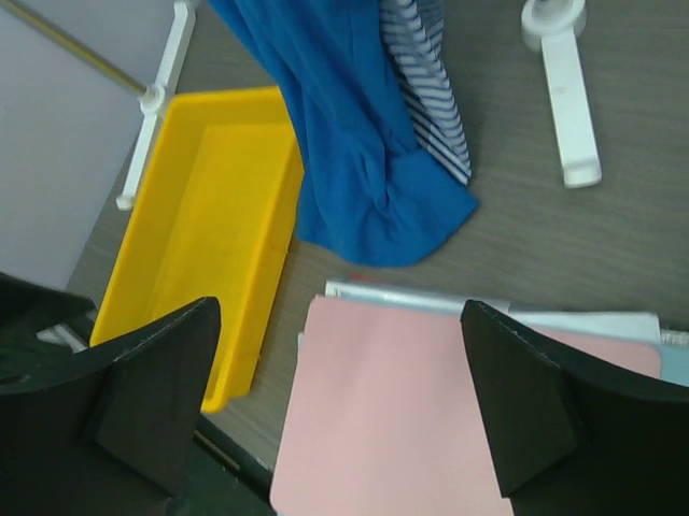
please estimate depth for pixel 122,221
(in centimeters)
68.2cm
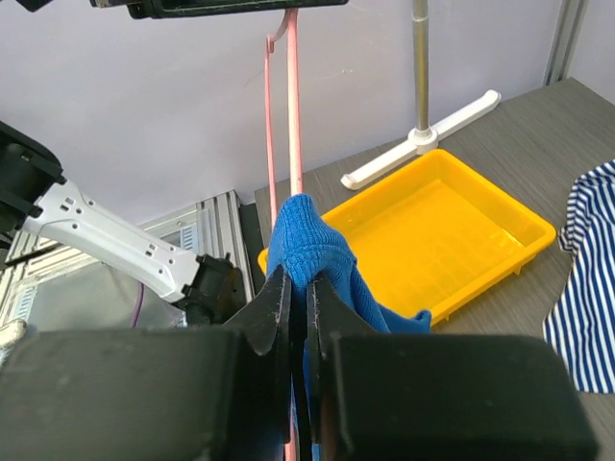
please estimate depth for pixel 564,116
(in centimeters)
70.7cm
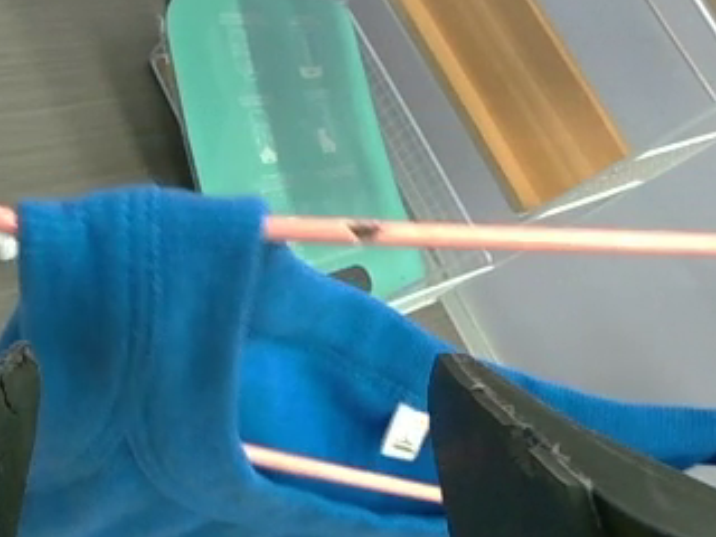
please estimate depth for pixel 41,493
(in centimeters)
18.8cm
